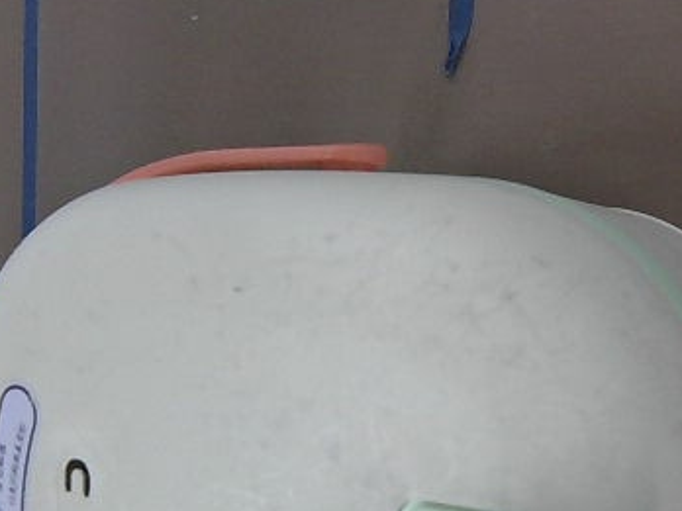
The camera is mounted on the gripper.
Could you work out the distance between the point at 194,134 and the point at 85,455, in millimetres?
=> 250 millimetres.
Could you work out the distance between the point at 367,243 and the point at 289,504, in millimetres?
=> 52 millimetres.
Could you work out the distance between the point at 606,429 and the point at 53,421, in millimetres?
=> 123 millimetres.
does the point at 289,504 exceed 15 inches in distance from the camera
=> No.
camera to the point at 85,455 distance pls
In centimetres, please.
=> 20.0 centimetres.
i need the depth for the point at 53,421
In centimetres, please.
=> 20.6 centimetres.
